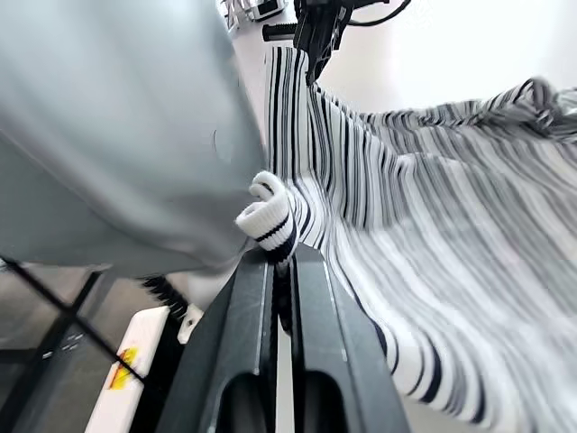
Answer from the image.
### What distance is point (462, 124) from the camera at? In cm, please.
28.8 centimeters

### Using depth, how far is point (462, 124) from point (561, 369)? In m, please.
0.240 meters

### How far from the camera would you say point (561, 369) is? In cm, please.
14.0 centimeters

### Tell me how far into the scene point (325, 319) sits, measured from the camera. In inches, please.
2.4 inches

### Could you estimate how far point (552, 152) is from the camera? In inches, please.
9.1 inches

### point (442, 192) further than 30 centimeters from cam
No

